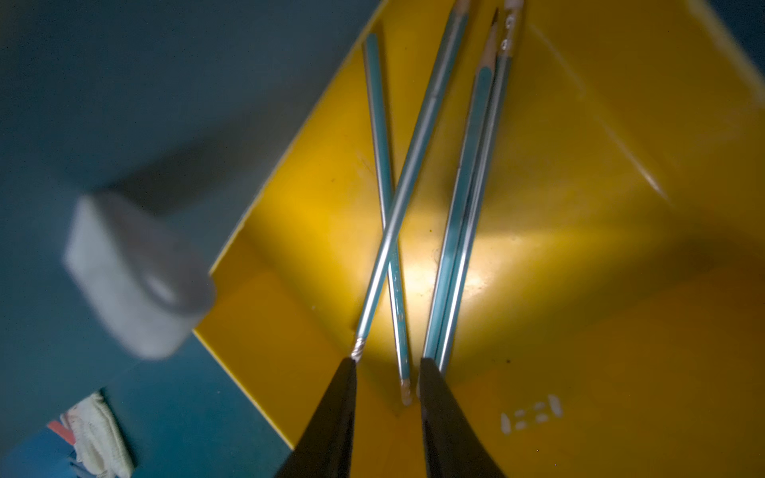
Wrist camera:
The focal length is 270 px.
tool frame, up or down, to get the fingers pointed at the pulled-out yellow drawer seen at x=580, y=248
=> Up.
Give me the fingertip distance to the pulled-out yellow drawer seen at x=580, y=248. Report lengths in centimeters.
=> Approximately 9.5 cm.
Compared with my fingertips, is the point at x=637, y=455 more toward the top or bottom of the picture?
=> Bottom.
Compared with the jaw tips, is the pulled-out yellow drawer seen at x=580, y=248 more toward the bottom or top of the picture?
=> Top.
